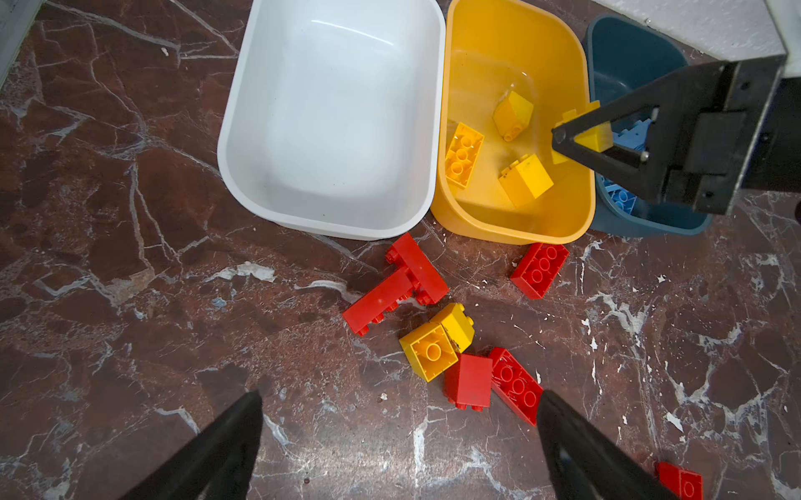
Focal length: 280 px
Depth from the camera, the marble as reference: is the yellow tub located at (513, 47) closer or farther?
farther
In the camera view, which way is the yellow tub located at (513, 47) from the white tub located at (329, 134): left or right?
right
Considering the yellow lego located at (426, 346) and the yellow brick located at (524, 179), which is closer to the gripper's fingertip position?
the yellow lego
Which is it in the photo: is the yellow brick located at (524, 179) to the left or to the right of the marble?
right
